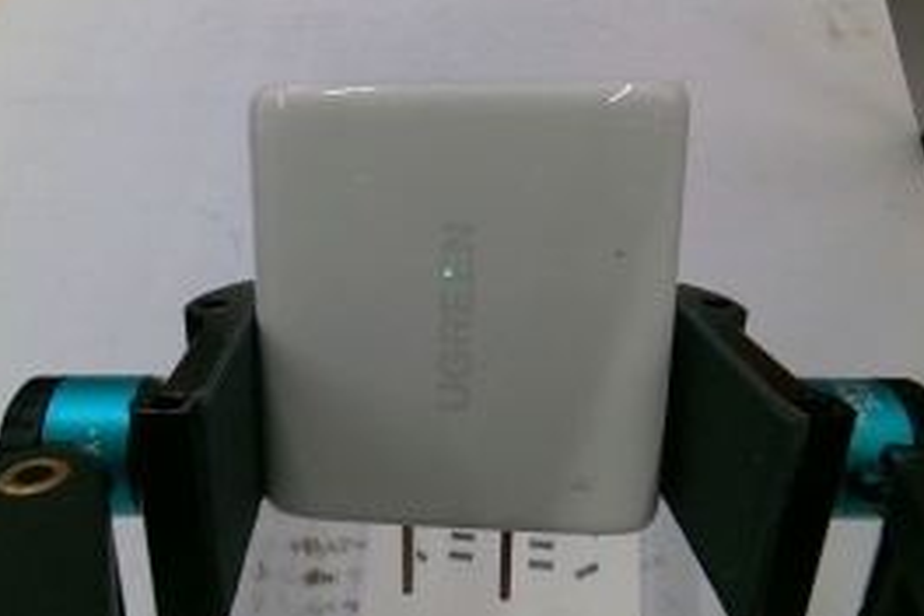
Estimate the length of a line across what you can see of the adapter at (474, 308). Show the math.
Real size ≈ 4.2 cm
Opposite edges: (257, 308), (673, 308)
Size in pixels = 673 - 257 = 416 px
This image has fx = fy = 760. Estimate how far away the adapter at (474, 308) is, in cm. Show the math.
Depth = focal length × real size / size in pixels = 760 × 4.2 / 416 = 7.7 cm
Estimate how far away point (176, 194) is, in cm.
36.6
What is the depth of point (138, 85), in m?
0.407
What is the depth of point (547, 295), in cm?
7.6
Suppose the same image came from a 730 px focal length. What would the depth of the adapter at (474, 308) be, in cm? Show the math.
Depth = focal length × real size / size in pixels = 730 × 4.2 / 416 = 7.4 cm
